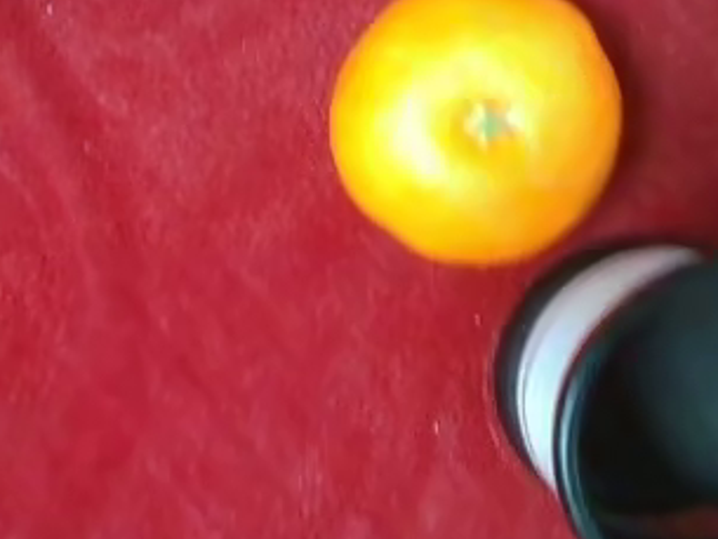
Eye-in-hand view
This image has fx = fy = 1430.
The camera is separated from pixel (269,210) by 0.405 m.
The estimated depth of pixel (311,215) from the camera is 0.406 m.
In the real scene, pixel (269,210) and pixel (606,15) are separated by 0.109 m, point to point.
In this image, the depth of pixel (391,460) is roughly 0.415 m.
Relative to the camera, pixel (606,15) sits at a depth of 0.408 m.
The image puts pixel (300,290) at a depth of 0.408 m.
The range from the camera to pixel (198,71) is 0.400 m.
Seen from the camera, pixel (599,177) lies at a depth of 0.370 m.
